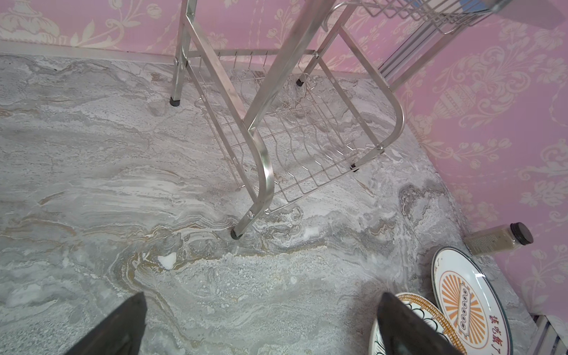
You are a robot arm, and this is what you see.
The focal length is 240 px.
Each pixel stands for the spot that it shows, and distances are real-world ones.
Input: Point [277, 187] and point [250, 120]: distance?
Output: 20.0 cm
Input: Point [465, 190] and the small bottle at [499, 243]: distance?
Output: 19.4 cm
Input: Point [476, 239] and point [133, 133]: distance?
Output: 74.5 cm
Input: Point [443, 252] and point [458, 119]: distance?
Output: 38.2 cm
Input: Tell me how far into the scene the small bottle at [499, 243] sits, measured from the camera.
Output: 57.3 cm
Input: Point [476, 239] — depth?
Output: 60.8 cm
